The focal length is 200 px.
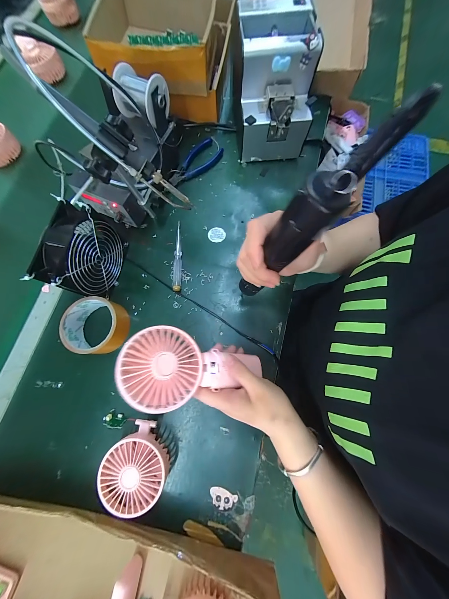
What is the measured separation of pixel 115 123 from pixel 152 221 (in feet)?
0.577

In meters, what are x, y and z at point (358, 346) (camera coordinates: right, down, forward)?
(0.148, 0.053, 0.227)

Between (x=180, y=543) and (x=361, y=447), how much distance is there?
0.872 ft

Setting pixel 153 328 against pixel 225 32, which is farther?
pixel 225 32

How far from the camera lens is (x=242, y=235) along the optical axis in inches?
15.65

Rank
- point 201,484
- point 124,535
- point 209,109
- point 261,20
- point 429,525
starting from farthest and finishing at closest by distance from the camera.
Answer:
point 209,109 > point 261,20 > point 201,484 > point 124,535 > point 429,525

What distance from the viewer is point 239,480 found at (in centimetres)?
30.2

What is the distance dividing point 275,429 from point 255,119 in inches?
19.16

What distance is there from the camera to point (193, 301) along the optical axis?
37.0 cm

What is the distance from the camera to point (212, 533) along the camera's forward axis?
28.7 cm

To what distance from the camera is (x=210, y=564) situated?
0.811 feet

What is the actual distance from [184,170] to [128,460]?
0.510 m

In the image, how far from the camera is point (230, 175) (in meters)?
0.431

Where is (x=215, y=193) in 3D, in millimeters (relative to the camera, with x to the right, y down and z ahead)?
(-19, -218, 421)

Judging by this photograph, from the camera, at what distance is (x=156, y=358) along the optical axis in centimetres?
21.6

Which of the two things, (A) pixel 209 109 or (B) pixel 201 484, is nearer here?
(B) pixel 201 484

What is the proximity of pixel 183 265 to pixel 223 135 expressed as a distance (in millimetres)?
319

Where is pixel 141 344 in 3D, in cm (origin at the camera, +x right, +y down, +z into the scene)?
(-8.8, 4.8, 21.7)

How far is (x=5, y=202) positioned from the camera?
45.8 cm

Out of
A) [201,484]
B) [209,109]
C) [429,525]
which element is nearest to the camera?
[429,525]

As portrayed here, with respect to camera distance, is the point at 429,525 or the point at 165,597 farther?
the point at 165,597

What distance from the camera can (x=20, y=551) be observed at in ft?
0.953

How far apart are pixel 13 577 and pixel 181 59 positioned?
79.3cm
